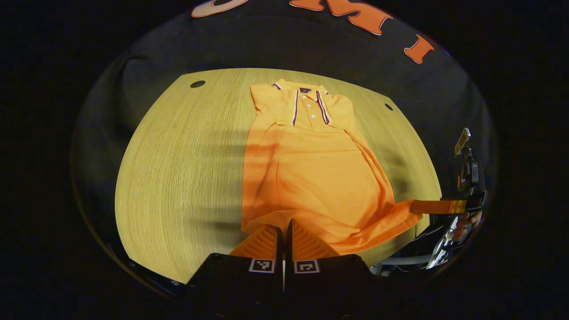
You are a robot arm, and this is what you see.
(1) Answer this for the image: the point at (216, 235) closer to the camera than the orange polo shirt at (311, 173)? Yes or no?
Solution: Yes.
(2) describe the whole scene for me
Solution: An orange garment with a buttoned placket and striped trim is spread on a light wood-grain table, seen through a wide round lens. The gripper's two orange-tipped fingers are at the bottom edge, and another orange-tipped gripper on the right is at the lower right edge of the cloth. The background is dark, with large orange letters along the top.
(3) depth from camera for the point at (251, 70)
No need to be exact.
Solution: 450 millimetres.
(4) Kindly provide the distance between the point at (398, 194) and the point at (287, 183). No need to be exact.
Solution: 297 millimetres.
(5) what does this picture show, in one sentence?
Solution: A wrist camera view of an orange polo shirt lying on a wooden table, with orange-tipped grippers at the bottom and right.
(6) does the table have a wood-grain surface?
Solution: Yes, light wood grain.
(7) Which object, the point at (256, 75) or the point at (276, 194), has more distance to the camera?
Solution: The point at (256, 75).
